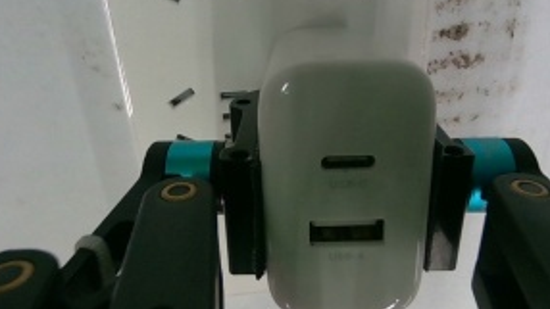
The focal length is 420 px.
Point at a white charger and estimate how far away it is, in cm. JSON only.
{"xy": [347, 112], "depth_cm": 7.4}
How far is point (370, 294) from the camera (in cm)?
8.5
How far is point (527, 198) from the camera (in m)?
0.07
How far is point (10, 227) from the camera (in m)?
0.16
